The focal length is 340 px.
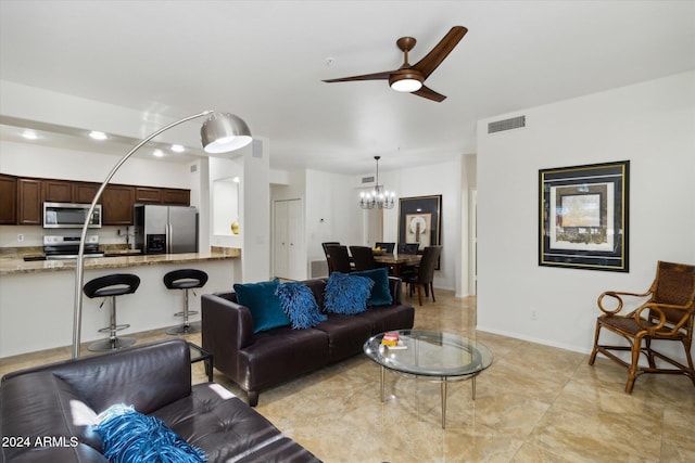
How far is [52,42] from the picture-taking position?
2.48 meters

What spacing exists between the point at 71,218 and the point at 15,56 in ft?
12.2

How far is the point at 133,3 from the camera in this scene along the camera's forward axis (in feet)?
6.76

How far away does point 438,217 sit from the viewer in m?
6.86

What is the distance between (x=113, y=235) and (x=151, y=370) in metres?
5.77

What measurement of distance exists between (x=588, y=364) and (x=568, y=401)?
0.92 m

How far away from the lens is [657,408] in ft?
7.98

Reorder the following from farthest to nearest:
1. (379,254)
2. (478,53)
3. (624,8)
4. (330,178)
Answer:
(330,178) > (379,254) > (478,53) > (624,8)

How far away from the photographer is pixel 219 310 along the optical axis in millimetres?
2697

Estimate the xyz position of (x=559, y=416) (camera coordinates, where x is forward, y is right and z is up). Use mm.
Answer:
(2324, 1448, -1267)

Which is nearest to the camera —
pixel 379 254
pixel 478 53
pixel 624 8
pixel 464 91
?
pixel 624 8

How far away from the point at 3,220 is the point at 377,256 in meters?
5.81

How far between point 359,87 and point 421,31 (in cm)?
97

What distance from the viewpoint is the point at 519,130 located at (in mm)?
3939

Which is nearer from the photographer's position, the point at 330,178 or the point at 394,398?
the point at 394,398

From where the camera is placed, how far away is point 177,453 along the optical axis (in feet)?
3.54

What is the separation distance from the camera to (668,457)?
192cm

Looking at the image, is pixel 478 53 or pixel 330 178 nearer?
pixel 478 53

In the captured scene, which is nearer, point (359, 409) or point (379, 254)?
point (359, 409)

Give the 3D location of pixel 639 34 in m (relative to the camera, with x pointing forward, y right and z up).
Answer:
(2.41, 2.06, 1.40)

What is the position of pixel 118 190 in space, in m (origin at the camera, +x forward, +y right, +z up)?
(6.07, -4.07, 0.74)

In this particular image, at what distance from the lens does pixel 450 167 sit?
266 inches

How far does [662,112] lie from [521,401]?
2881mm
